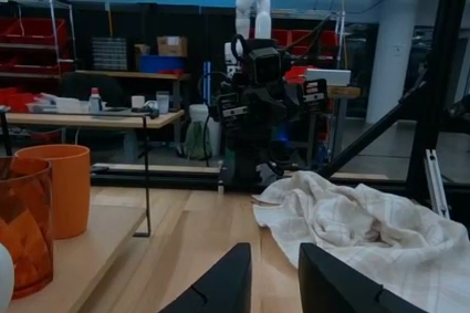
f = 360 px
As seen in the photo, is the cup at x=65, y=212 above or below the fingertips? above
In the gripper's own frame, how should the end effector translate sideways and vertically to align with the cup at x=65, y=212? left 225 millimeters / down 99 millimeters
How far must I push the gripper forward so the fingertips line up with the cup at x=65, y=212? 289 millimeters
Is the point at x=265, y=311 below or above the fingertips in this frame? below
